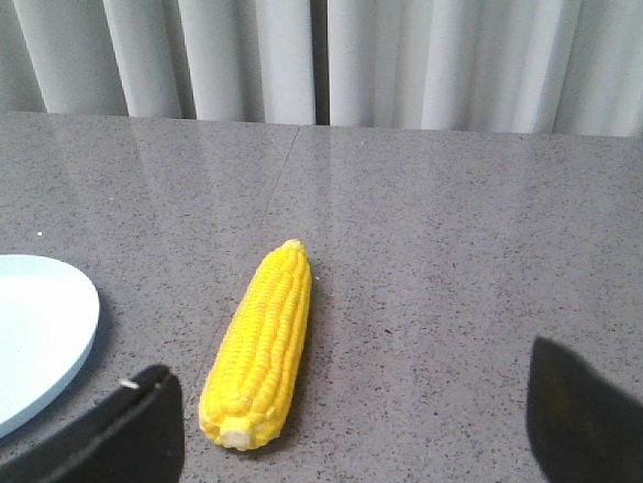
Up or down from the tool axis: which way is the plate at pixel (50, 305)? down
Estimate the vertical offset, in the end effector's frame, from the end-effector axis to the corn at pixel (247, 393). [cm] down 10.1 cm
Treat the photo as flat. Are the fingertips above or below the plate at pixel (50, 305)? below
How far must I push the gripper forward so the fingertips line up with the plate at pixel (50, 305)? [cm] 26.3 cm
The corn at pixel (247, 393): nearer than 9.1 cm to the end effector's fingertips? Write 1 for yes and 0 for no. 0
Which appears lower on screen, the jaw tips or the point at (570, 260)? the jaw tips
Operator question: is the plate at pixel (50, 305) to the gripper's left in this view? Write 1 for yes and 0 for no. 1
